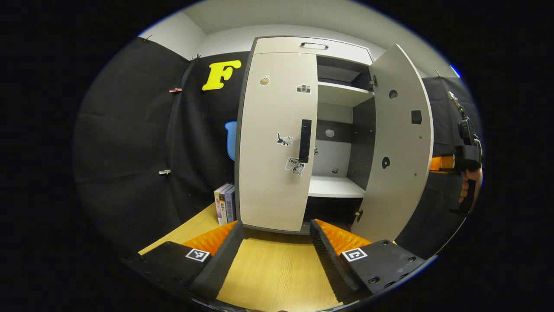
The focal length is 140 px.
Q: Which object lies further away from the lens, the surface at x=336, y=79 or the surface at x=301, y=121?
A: surface at x=336, y=79
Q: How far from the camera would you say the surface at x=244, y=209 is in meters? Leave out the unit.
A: 0.518
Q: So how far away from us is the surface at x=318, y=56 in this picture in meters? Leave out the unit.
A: 0.385
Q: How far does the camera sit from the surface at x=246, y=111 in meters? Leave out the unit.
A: 0.449
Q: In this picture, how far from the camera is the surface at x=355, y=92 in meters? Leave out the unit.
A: 0.419
